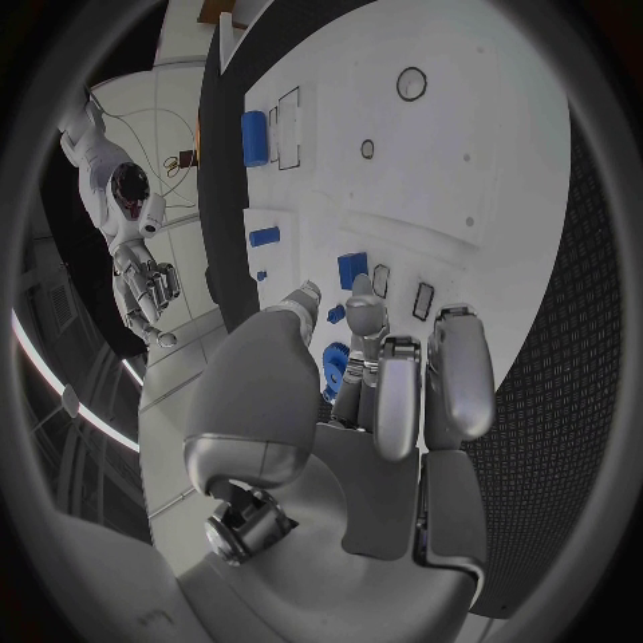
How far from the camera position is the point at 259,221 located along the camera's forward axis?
0.787ft

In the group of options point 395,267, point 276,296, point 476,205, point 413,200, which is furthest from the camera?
point 276,296

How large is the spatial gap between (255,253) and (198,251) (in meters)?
1.580

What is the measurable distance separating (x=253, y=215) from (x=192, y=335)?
2092 mm

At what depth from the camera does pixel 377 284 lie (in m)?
0.140

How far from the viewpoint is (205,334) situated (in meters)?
1.884

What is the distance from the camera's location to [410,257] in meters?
0.114

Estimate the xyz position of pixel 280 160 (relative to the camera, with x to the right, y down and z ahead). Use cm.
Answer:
(-4.7, -13.8, 15.9)

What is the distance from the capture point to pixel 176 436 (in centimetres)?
102.1

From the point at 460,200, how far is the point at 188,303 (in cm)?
205.5

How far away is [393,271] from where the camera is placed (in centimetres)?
12.7

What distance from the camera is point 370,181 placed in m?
0.115

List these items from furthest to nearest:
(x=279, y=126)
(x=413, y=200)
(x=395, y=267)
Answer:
1. (x=279, y=126)
2. (x=395, y=267)
3. (x=413, y=200)

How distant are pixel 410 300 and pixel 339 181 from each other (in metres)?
0.100

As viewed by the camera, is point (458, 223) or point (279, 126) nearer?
point (458, 223)

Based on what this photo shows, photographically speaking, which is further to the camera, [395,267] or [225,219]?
[225,219]

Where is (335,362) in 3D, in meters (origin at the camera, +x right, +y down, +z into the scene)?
(0.012, 0.035, 0.195)

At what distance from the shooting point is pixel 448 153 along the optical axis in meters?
0.072

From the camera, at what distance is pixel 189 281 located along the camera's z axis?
1453 millimetres

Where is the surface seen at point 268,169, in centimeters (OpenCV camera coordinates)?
(-7.7, -16.6, 20.6)

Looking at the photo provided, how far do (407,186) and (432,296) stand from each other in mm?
60

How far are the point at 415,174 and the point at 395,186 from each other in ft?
0.051
